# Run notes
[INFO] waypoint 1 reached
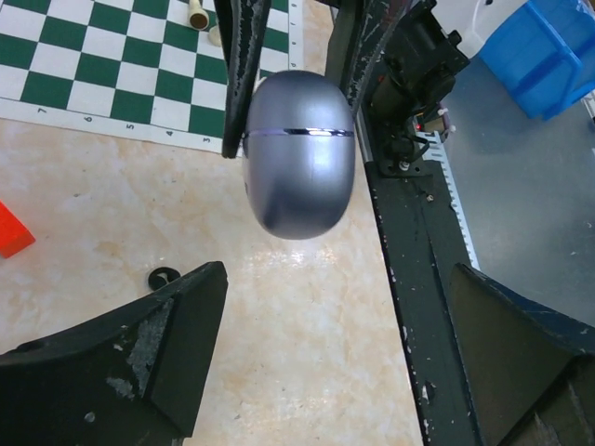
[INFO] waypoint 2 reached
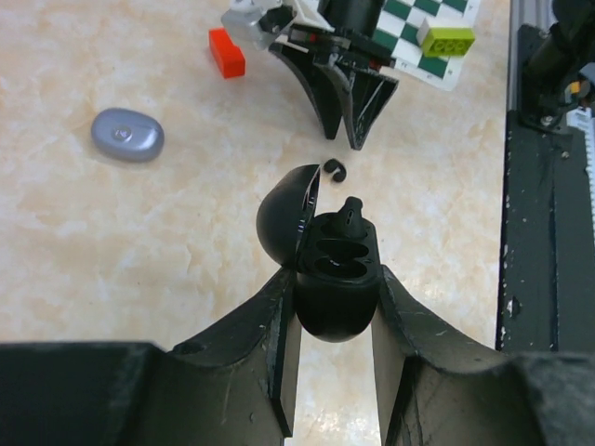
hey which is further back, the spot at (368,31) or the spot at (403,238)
the spot at (403,238)
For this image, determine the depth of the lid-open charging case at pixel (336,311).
0.11m
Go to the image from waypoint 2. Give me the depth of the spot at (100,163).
0.40m
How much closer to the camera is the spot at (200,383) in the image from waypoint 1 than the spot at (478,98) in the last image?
0.39m
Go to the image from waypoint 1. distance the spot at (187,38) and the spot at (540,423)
0.51m
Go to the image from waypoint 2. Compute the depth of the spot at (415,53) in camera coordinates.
0.52m
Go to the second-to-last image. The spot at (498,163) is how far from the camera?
0.57m
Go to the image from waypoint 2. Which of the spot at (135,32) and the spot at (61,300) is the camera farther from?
the spot at (135,32)
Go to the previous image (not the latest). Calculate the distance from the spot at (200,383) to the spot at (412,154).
0.44m
